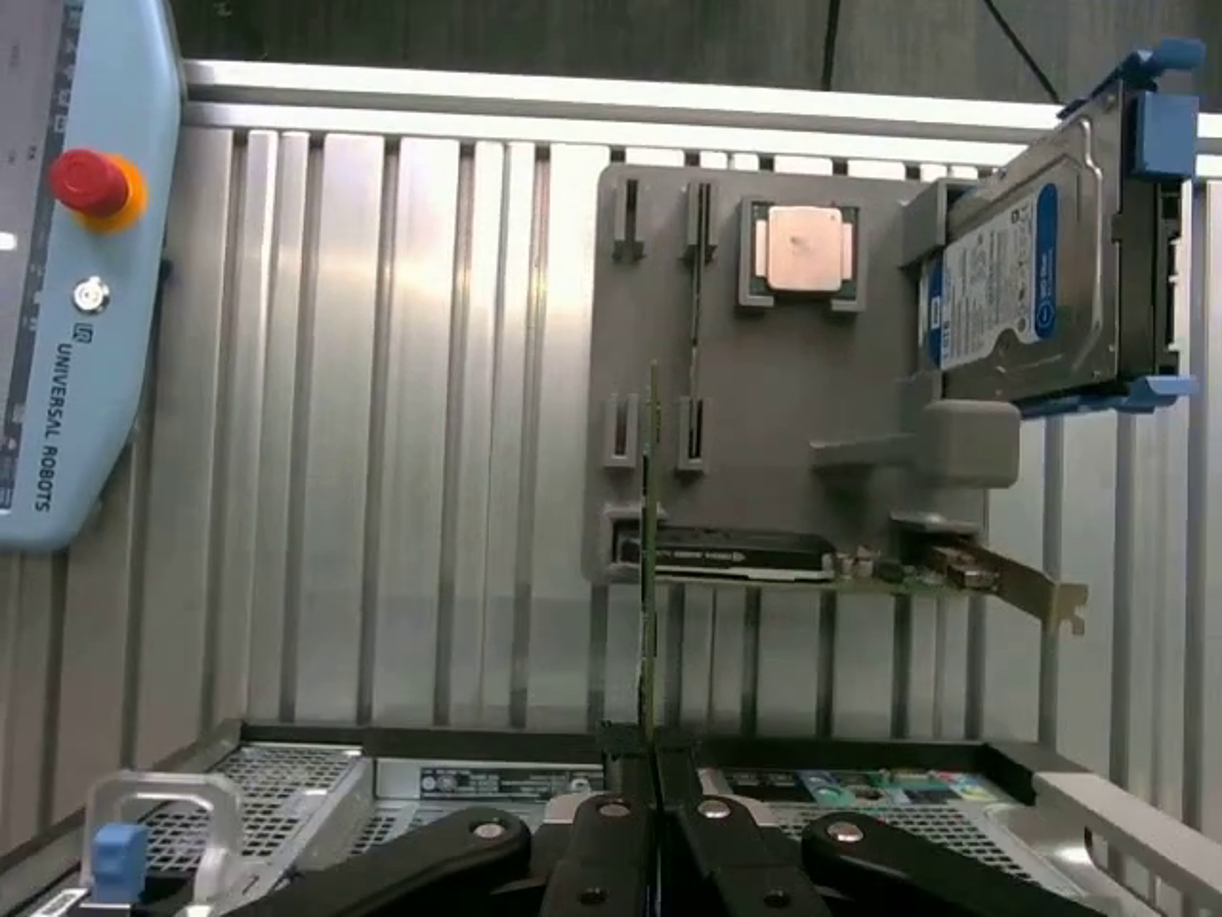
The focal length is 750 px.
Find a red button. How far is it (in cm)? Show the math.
Pixel: (86, 182)
Edge pixels: (75, 211), (103, 154)
Apparent size = √((103 - 75)² + (211 - 154)²) = 64 px
Real size ≈ 2.8 cm
Distance from the camera = focal length × real size / apparent size = 750 × 2.8 / 64 = 32.8 cm
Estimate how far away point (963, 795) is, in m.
0.35
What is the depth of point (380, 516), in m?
0.39
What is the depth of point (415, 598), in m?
0.38
